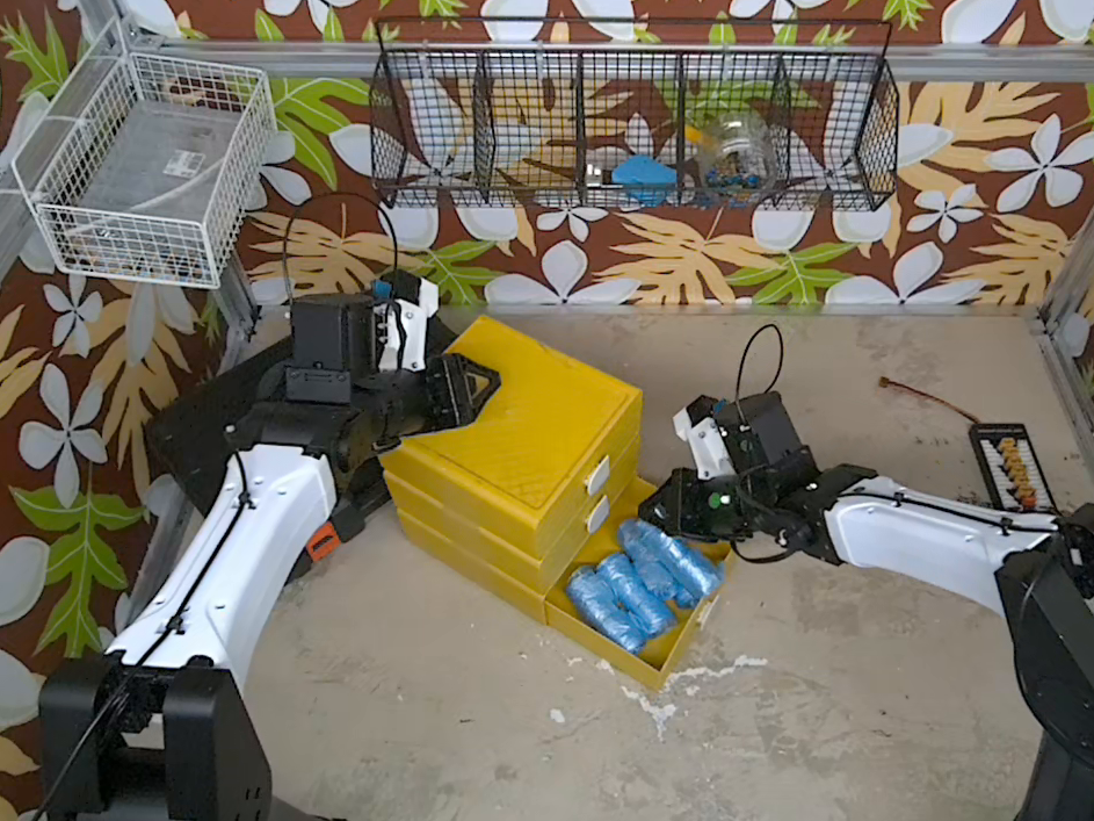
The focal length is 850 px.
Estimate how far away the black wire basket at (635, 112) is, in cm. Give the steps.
Endpoints: (635, 15), (635, 208)
Physical span ≈ 21.6 cm
Apparent span = 208 - 15 = 193 px
Depth = focal length × physical span / apparent span = 850 × 21.6 / 193 = 95.1 cm
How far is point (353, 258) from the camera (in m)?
1.20
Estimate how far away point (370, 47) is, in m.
0.94
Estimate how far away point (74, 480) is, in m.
0.89
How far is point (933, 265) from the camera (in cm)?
121.7
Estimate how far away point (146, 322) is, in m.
1.03
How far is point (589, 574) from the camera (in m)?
0.93
